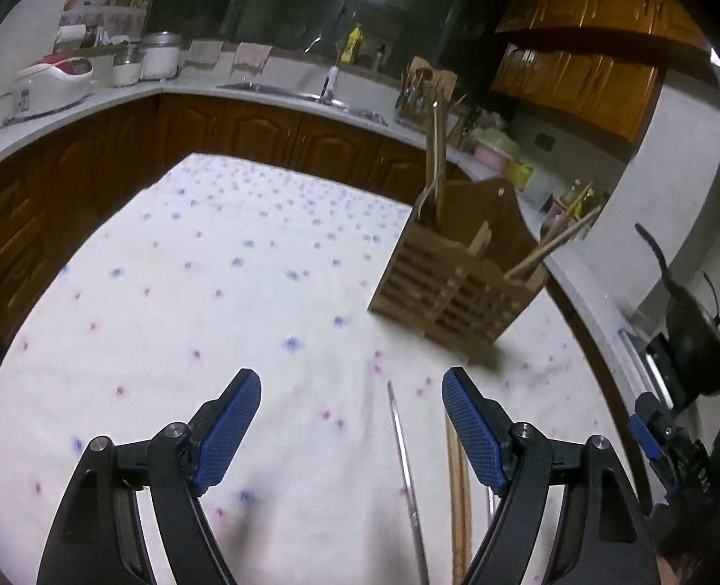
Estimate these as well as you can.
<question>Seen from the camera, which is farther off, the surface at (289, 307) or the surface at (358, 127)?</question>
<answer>Depth comparison of the surface at (289, 307) and the surface at (358, 127): the farther is the surface at (358, 127).</answer>
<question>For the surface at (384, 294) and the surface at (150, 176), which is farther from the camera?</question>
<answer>Comparing how far the surface at (384, 294) and the surface at (150, 176) are from the camera, the farther is the surface at (150, 176).</answer>
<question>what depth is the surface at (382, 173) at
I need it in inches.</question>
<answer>The photo places the surface at (382, 173) at a depth of 49.1 inches.</answer>
